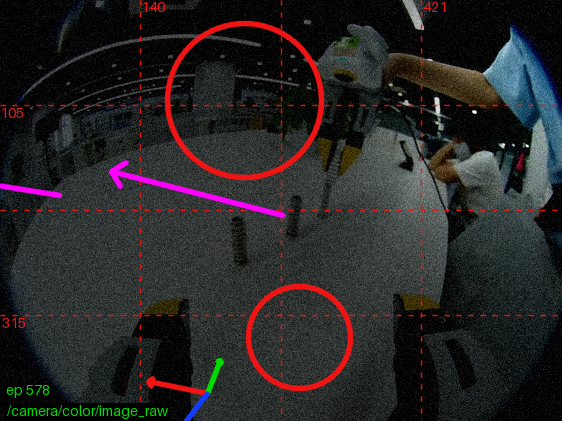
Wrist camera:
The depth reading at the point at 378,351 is 4.7 inches.
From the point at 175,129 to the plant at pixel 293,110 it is 38.0 inches.
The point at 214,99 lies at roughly 167.2 inches from the camera.
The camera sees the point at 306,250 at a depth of 9.2 inches.
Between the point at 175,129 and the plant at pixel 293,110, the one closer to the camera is the plant at pixel 293,110.
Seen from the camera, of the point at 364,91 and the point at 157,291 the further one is the point at 364,91.
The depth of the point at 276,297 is 6.7 inches.
